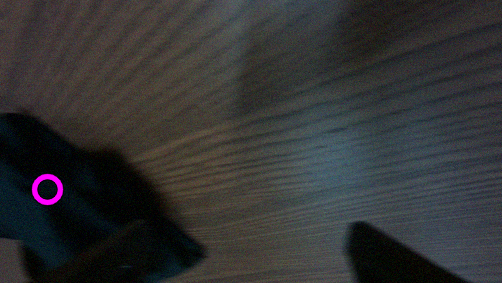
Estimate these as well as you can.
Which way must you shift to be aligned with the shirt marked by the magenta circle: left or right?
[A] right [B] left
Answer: B
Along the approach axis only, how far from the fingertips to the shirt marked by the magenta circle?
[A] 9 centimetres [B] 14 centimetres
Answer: A
